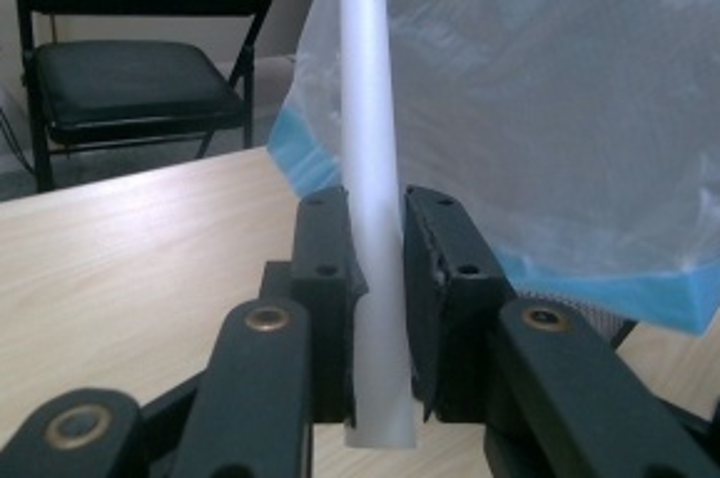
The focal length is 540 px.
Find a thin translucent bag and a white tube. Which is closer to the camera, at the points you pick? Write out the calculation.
Thin translucent bag: at (621, 31), depth ~ 16.9 cm
White tube: at (384, 429), depth ~ 8.9 cm
Comparison: 8.9 < 16.9
Closer: white tube
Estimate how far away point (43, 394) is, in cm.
29.2
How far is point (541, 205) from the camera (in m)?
0.205
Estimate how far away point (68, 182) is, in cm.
149.2
